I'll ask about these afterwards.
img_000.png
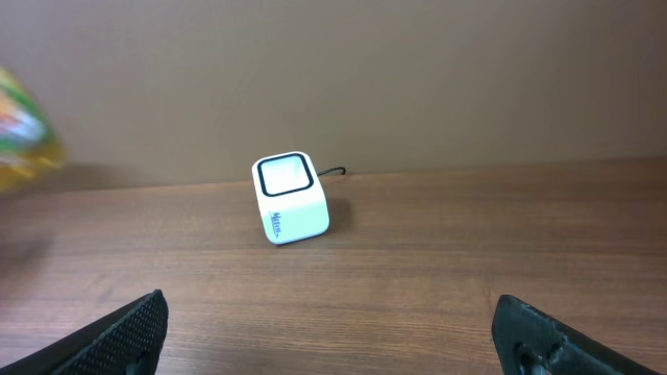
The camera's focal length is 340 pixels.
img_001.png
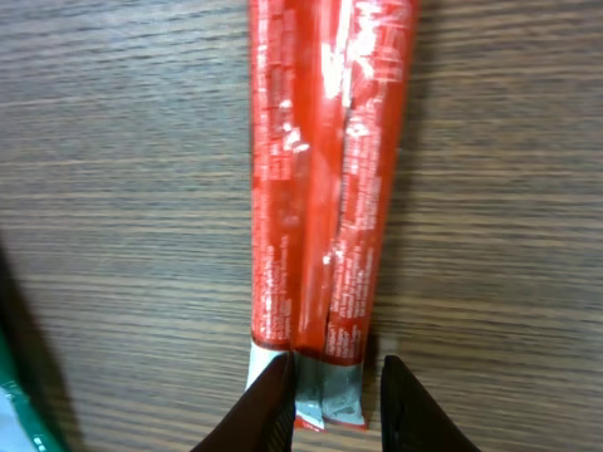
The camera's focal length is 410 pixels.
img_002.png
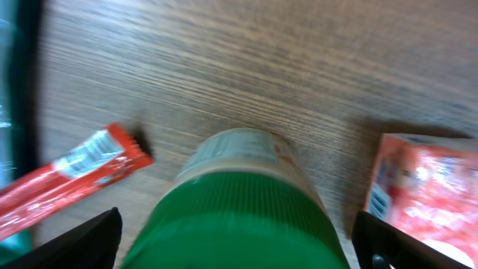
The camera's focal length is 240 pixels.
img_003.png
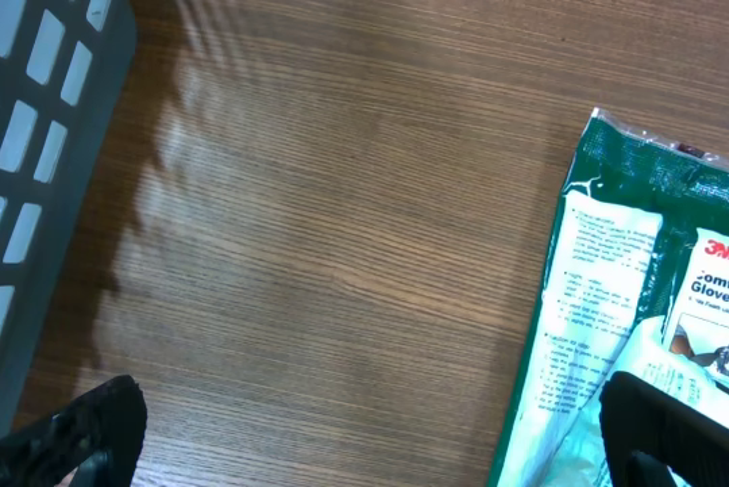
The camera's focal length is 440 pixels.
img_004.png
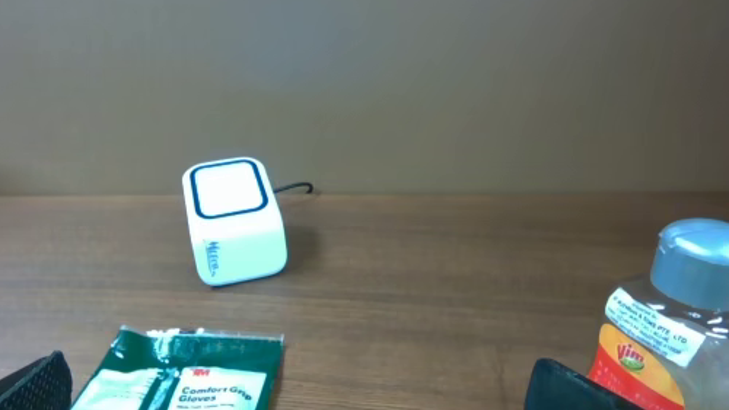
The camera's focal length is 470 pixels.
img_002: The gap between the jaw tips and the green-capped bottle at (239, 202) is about three centimetres.
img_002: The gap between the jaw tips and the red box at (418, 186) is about eight centimetres.
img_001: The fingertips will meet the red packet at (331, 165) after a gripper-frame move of zero centimetres to the left, five centimetres up and zero centimetres forward.
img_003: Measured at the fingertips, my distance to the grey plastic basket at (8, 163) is seventeen centimetres.
